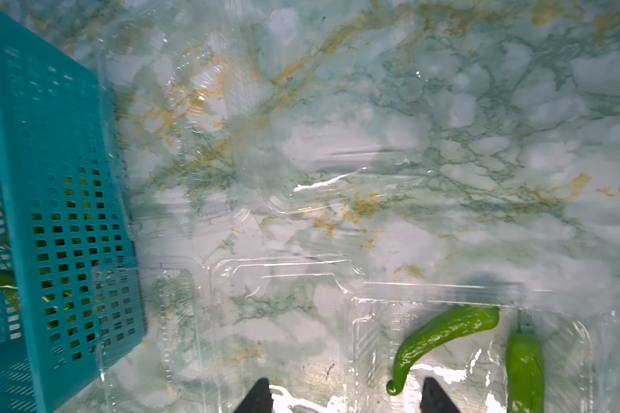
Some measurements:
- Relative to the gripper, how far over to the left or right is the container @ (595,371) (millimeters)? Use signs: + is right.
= 164
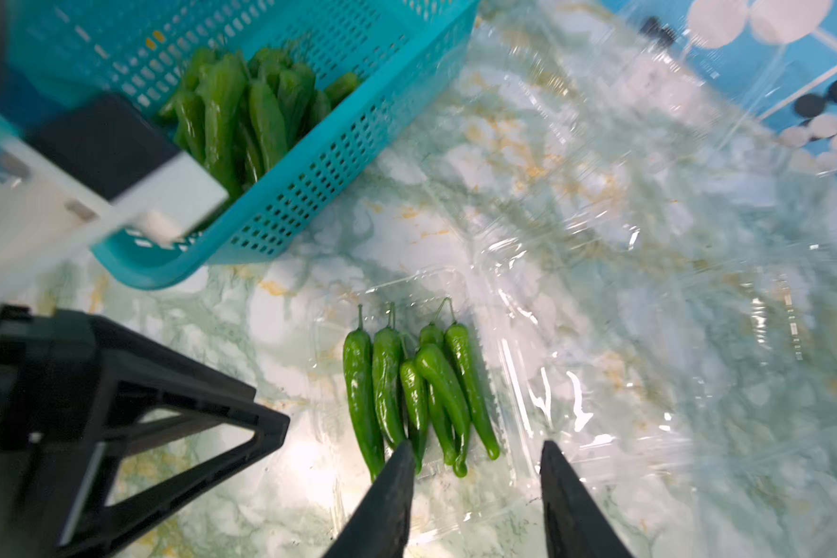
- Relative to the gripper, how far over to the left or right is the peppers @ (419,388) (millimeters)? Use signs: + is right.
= -38
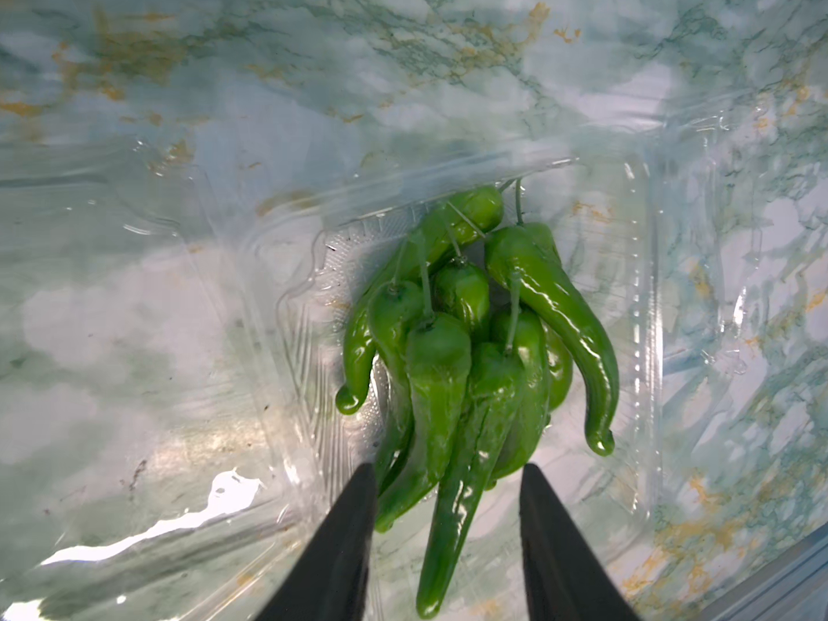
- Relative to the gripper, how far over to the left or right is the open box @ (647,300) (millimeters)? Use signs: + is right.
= 122
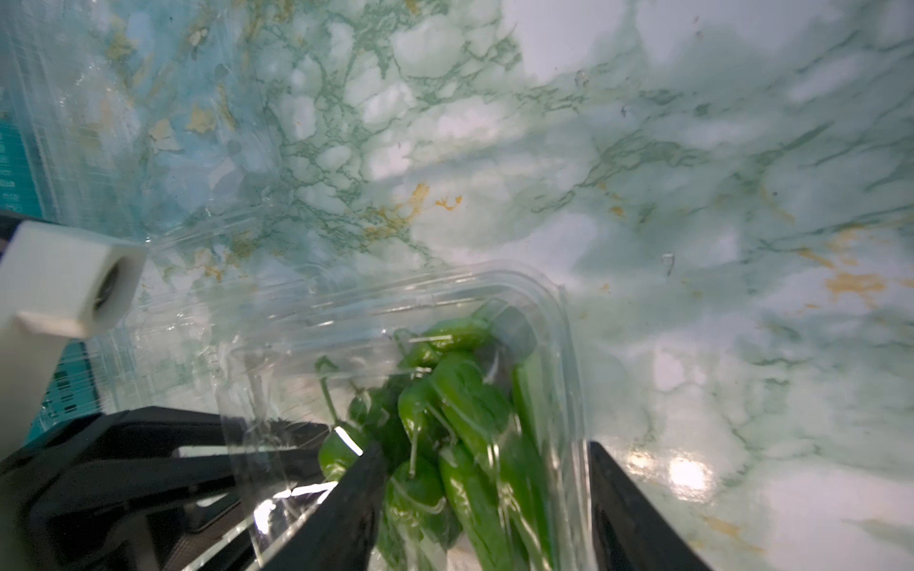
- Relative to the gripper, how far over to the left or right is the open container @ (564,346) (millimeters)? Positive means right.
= 38
